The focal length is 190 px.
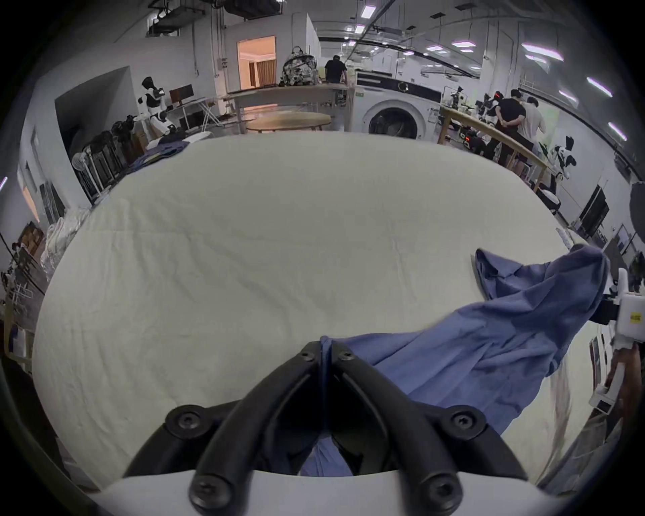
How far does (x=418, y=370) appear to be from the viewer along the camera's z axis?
0.137m

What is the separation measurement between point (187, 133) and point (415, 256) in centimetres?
539.5

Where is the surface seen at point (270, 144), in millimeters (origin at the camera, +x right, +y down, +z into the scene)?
(-173, -377, 549)

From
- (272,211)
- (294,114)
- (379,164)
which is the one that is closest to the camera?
(272,211)

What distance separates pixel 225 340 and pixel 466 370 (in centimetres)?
25.3

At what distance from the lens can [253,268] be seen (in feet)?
0.799

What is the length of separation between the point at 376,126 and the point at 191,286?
1363mm

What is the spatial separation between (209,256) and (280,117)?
171.9cm

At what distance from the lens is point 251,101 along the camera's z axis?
1.000 m

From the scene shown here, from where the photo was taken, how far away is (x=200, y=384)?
14.6cm

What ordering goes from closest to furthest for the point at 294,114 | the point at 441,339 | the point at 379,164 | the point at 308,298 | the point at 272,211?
the point at 441,339 < the point at 308,298 < the point at 272,211 < the point at 379,164 < the point at 294,114

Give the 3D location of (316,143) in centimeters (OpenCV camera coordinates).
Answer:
(-2.0, -37.3, 55.2)

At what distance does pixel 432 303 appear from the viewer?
0.724 ft

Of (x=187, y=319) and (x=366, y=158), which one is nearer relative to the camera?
(x=187, y=319)

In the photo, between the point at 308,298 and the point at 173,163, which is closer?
the point at 308,298

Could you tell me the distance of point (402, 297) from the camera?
22.7cm

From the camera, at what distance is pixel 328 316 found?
21.0cm

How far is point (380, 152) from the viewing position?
52.5 centimetres

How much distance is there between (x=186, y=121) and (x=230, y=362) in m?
5.511

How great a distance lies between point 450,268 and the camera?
0.836 feet

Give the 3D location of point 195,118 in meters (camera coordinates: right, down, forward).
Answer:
(-3.203, -3.514, 3.245)

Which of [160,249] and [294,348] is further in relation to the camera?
[160,249]

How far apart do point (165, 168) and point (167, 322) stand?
587mm
